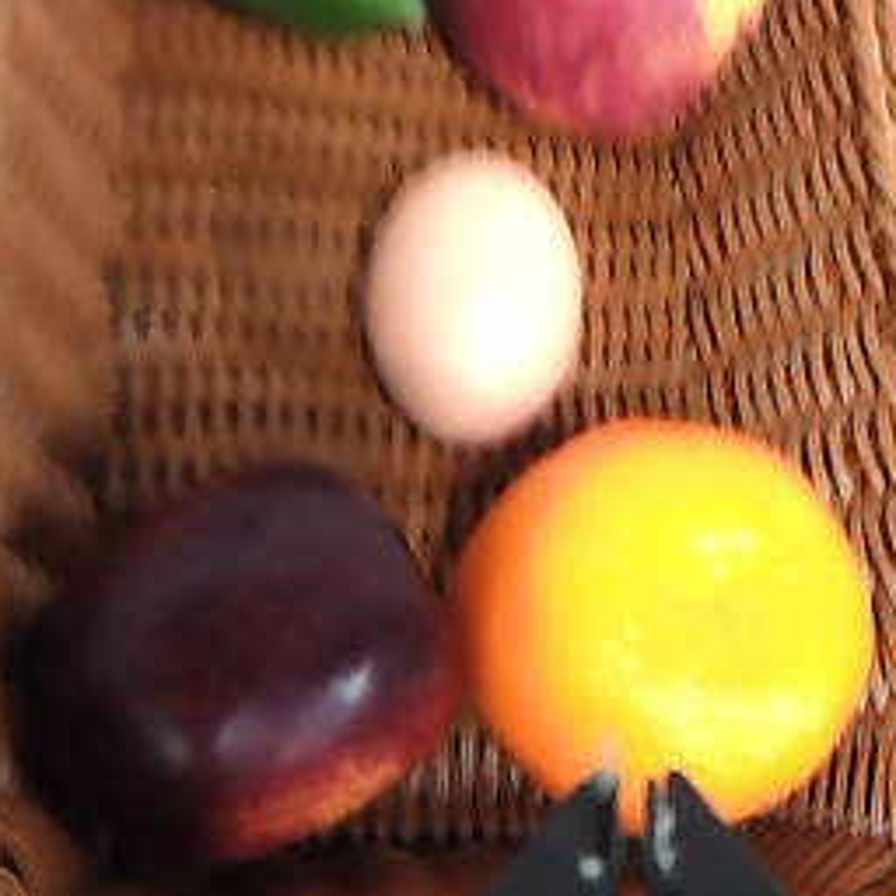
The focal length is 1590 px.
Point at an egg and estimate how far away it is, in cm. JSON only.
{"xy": [470, 292], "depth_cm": 30.7}
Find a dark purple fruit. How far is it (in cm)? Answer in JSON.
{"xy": [236, 666], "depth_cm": 24.0}
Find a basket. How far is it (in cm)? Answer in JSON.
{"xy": [47, 306], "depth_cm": 28.2}
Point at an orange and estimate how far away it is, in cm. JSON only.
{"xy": [663, 614], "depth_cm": 27.0}
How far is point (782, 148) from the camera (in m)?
0.36
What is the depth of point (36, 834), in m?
0.24
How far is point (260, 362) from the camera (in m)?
0.33
